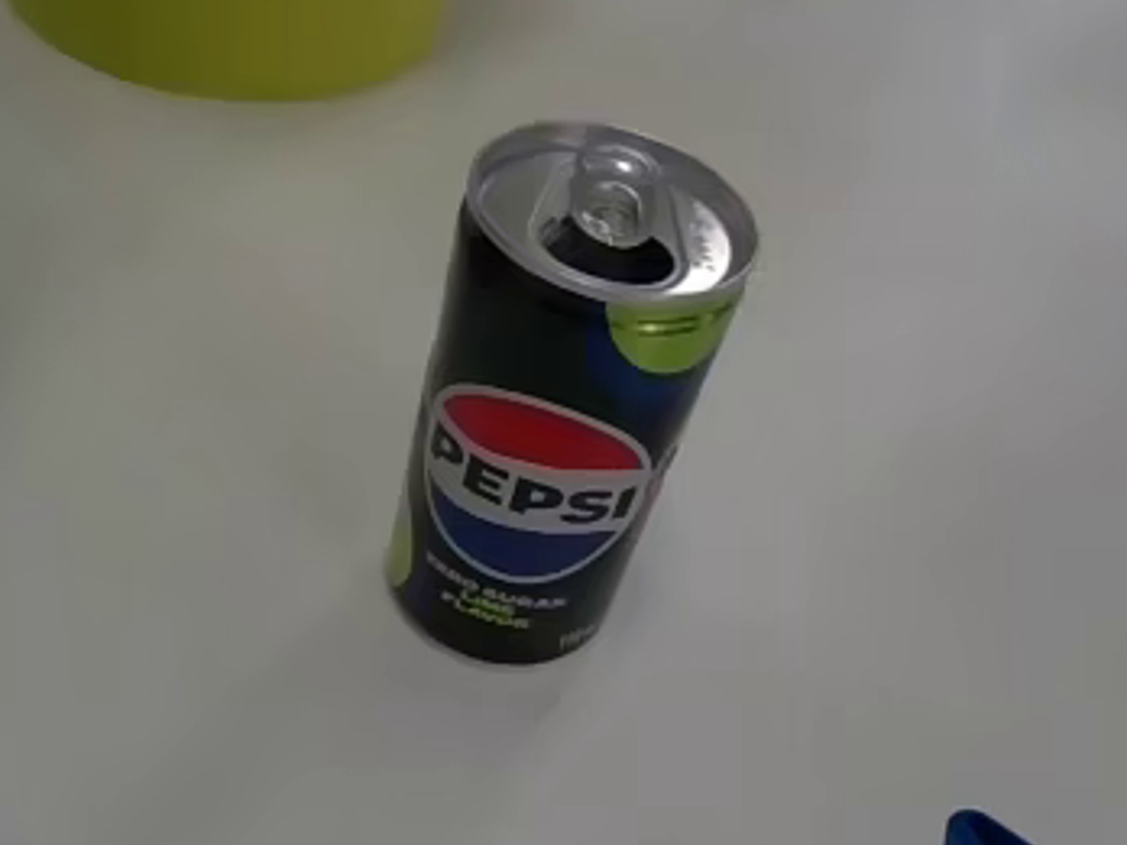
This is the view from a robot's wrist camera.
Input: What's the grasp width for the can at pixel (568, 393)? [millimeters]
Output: 49 mm.
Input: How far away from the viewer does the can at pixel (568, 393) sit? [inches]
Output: 8.6 in.
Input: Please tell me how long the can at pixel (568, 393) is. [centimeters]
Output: 11.2 cm.
